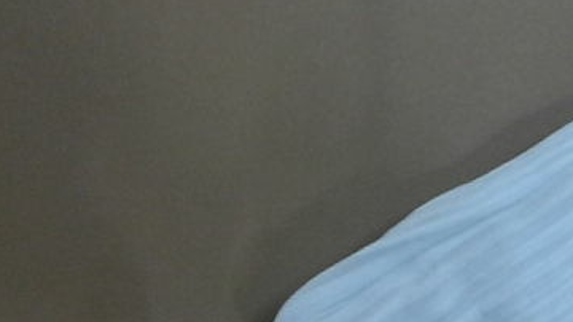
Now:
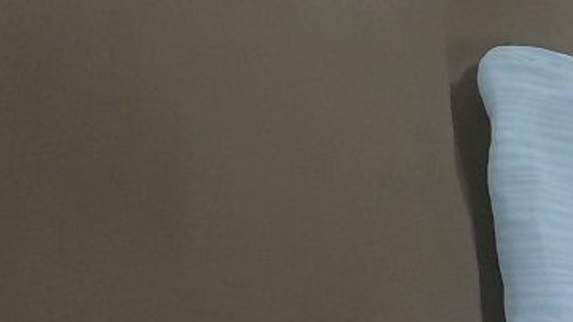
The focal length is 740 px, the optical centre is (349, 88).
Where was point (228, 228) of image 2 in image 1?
out of view
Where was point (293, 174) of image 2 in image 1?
out of view
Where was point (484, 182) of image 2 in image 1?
out of view
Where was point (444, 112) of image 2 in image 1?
out of view
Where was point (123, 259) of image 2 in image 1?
out of view
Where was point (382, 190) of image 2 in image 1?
out of view
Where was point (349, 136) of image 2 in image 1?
out of view
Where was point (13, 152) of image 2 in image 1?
out of view
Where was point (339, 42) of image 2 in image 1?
out of view
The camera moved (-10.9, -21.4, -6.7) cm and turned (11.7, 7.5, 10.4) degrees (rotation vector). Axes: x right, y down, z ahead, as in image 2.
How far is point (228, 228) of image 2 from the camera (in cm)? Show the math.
Same point in image 1: out of view, so can't triangulate
Depth by eye ≈ 28.2 cm
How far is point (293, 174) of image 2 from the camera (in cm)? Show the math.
Same point in image 1: out of view, so can't triangulate
Depth by eye ≈ 29.8 cm
